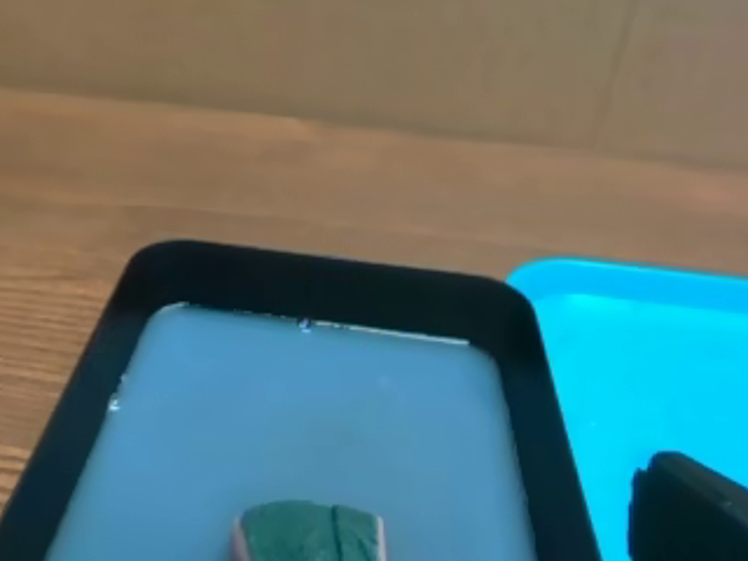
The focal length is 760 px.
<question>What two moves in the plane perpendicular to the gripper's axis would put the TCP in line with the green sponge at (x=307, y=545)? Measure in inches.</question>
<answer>right 0.5 inches, then down 5.2 inches</answer>
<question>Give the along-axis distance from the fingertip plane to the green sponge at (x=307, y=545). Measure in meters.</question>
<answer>0.103 meters</answer>
